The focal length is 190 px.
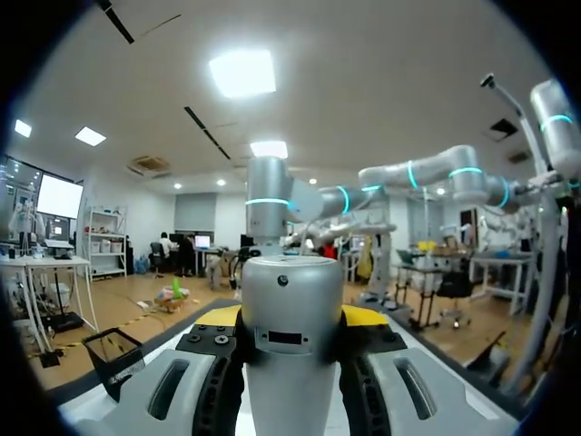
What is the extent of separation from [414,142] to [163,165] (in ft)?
16.44

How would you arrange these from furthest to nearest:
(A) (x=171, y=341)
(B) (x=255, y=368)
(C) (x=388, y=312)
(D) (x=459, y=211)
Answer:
1. (D) (x=459, y=211)
2. (C) (x=388, y=312)
3. (A) (x=171, y=341)
4. (B) (x=255, y=368)

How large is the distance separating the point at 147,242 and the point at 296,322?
5684 millimetres

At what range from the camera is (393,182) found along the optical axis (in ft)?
2.10

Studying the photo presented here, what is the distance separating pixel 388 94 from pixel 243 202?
4203mm

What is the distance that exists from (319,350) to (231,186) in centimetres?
512.6

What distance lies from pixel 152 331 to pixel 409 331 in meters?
2.21

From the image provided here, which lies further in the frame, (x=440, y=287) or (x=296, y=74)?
(x=440, y=287)

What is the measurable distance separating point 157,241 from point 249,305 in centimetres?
580.5

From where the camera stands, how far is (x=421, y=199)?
4.39 meters

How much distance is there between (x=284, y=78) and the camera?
1601mm

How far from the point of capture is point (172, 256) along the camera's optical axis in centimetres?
436.7

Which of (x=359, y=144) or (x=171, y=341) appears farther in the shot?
(x=359, y=144)

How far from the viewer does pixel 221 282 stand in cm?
356.2

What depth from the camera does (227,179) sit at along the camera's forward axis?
14.670 feet

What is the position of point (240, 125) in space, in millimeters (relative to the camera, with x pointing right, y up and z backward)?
(-792, 1427, -2446)

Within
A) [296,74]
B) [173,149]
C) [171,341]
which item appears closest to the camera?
[171,341]

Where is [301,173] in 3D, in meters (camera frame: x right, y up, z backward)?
(0.158, 1.147, -4.275)

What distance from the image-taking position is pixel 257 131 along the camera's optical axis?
2637 mm

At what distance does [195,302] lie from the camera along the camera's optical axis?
2.53 meters

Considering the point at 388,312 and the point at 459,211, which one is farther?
the point at 459,211

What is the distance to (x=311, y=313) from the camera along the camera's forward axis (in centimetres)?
7.2

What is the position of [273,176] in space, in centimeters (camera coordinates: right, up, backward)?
(-4.6, 10.4, -41.0)
